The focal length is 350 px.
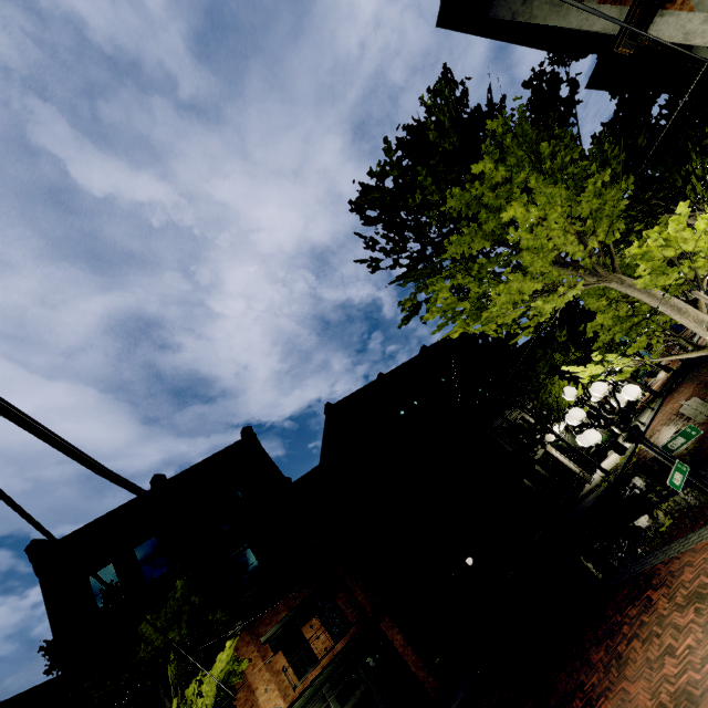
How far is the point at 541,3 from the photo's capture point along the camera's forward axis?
6059 mm

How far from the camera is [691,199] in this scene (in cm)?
1184

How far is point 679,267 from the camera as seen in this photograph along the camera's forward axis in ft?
16.4

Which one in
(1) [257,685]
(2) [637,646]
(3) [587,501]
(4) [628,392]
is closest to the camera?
(4) [628,392]

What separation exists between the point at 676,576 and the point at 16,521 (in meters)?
110

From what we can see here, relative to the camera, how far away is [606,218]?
19.6 feet

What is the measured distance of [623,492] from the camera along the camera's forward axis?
1538cm

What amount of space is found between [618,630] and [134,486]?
10766mm

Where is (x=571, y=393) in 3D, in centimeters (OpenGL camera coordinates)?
(367, -66, -598)

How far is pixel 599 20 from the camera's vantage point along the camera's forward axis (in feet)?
18.4

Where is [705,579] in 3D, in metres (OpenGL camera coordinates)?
(6.72, -4.31, -6.77)

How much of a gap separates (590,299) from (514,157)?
12.1 feet

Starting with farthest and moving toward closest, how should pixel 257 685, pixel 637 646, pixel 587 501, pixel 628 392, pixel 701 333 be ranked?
pixel 587 501 → pixel 257 685 → pixel 637 646 → pixel 701 333 → pixel 628 392

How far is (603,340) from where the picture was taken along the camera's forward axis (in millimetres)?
7348

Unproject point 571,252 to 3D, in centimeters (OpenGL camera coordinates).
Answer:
(380, 177, -620)

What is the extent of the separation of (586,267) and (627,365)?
2.46 m

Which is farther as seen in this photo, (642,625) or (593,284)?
(642,625)

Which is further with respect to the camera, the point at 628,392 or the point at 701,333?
the point at 701,333

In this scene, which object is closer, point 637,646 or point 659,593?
point 637,646

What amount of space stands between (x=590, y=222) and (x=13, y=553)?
361 feet

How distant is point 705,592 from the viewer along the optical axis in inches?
257

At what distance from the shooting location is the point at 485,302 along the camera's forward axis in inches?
271

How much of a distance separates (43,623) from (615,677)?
346 feet
